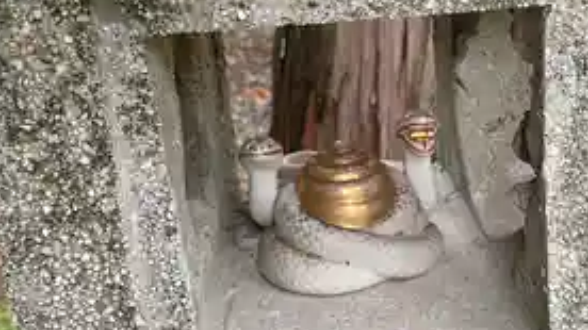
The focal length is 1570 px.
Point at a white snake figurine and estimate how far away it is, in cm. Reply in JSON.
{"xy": [339, 248], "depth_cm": 74.1}
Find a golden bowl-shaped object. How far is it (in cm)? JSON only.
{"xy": [346, 188], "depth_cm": 75.3}
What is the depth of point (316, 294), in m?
0.744
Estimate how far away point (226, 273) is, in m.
0.769
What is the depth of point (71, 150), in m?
0.613
